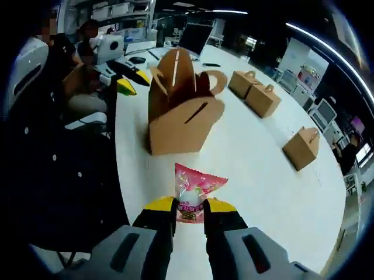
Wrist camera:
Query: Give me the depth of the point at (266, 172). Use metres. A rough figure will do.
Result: 0.25 m
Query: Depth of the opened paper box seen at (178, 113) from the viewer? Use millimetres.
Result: 157 mm
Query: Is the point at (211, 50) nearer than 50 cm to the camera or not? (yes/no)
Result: no
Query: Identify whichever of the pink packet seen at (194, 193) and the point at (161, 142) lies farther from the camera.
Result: the point at (161, 142)
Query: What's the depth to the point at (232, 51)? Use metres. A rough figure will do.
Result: 4.49 m
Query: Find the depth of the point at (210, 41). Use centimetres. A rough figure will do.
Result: 450 cm
